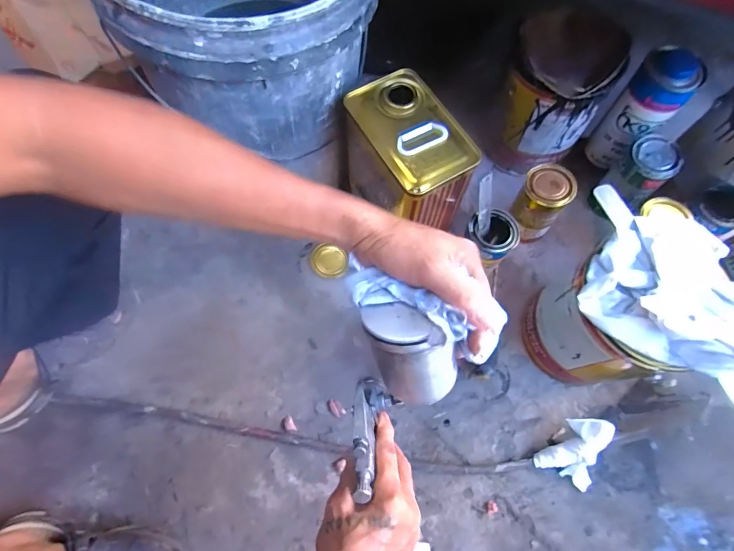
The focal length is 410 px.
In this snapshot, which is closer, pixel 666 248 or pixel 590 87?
pixel 666 248

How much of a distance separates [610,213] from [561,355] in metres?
0.20

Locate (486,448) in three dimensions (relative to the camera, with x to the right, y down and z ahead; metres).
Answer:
(0.174, 0.252, 0.596)

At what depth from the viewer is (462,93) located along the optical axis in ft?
2.90

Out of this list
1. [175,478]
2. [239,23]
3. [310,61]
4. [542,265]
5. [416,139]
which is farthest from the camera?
[542,265]

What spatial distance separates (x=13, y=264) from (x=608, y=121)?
2.645 feet

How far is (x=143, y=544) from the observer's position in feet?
1.79

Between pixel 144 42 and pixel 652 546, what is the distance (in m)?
0.85

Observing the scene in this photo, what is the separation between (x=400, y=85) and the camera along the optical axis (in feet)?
1.68

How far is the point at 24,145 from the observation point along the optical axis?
0.26 meters

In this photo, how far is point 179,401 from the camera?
2.059 ft

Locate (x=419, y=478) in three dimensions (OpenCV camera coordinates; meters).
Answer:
(0.075, 0.292, 0.588)

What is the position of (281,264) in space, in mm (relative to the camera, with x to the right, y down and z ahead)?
(-144, -19, 690)

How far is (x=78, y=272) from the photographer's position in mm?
473

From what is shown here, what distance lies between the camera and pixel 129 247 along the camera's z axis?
0.70 m

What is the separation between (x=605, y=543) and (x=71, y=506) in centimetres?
75.9

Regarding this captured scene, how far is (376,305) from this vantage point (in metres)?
0.34

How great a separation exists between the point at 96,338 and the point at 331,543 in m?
0.51

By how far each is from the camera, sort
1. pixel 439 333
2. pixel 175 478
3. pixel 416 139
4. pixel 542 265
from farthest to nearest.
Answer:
pixel 542 265, pixel 175 478, pixel 416 139, pixel 439 333

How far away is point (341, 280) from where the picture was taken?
2.217 ft

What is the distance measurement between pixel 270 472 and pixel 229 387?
14.0cm

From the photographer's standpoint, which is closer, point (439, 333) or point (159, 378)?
point (439, 333)

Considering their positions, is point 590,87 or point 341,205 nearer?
point 341,205
